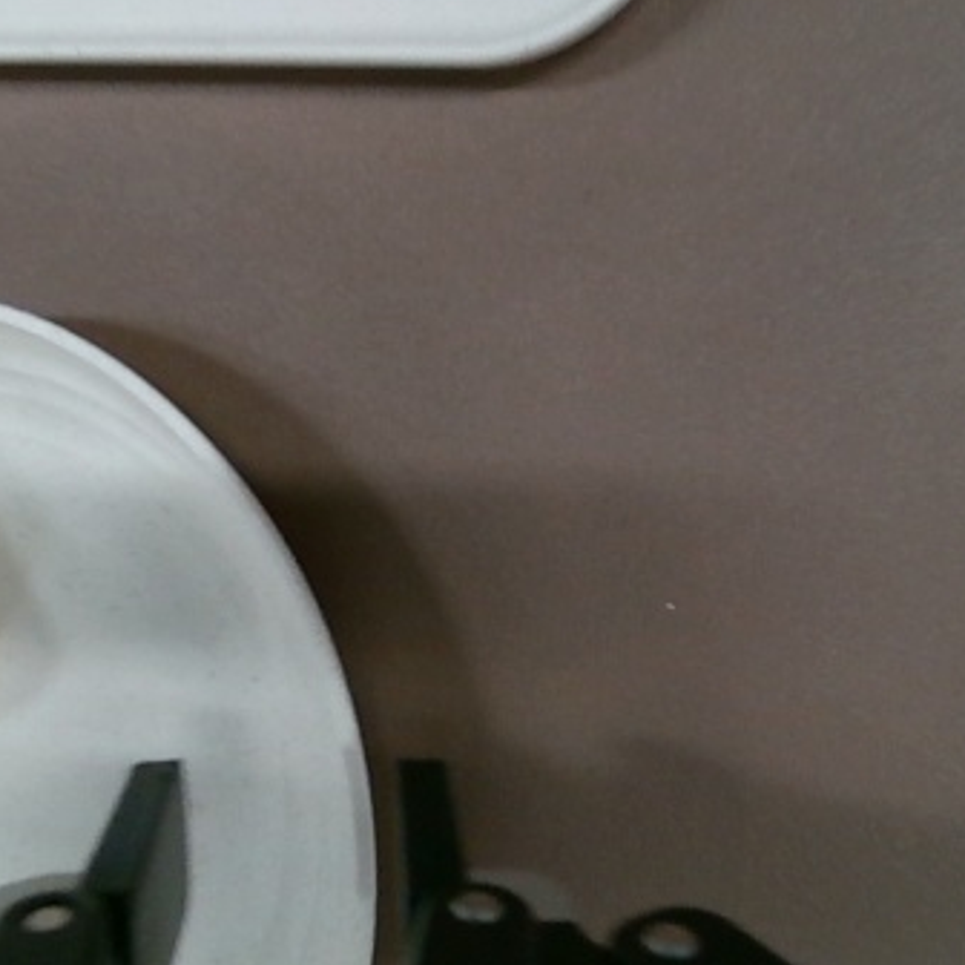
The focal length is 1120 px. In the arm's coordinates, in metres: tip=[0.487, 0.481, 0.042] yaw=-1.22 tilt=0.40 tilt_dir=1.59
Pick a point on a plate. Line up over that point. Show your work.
Plate: at (145, 601)
Going straight down, the gripper lands at: (336, 784)
Offset right in the image ≈ -0.040 m
Offset up in the image ≈ 0.027 m
Image right, in the arm's axes = (cos(yaw), sin(yaw)) = (cos(-1.22), sin(-1.22)) = (0.344, -0.939)
Image up, in the arm's axes = (-sin(yaw), cos(yaw)) = (0.939, 0.344)
Move = offset right * image right + offset up * image up = -0.040 * (0.344, -0.939) + 0.027 * (0.939, 0.344) = (0.012, 0.047) m
Target = tip + move = (0.487, 0.481) + (0.012, 0.047) = (0.499, 0.528) m
Distance to move = sqrt(0.012^2 + 0.047^2) = 0.049 m
Lined up before the move (within 0.02 m)? 0.049 >= 0.02, so no
